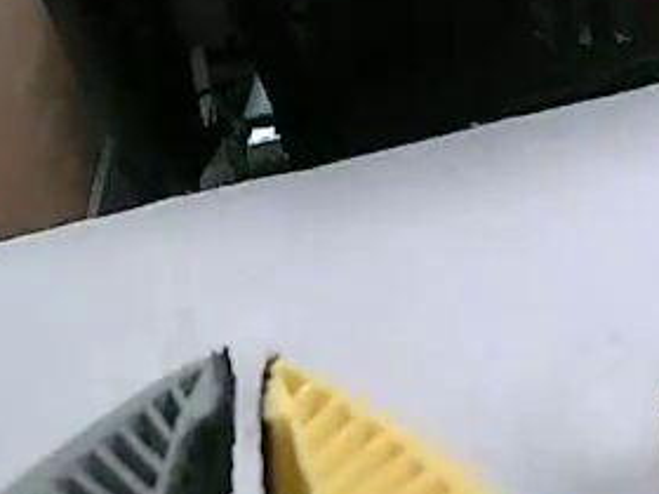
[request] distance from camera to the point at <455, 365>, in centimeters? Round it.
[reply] 42 cm
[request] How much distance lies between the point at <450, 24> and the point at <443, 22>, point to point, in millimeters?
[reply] 5 mm
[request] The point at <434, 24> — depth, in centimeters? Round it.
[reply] 67 cm
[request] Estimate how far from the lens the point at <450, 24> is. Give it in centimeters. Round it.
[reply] 67 cm
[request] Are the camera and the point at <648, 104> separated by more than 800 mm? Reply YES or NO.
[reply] NO
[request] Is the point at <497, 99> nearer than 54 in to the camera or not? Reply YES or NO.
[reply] YES
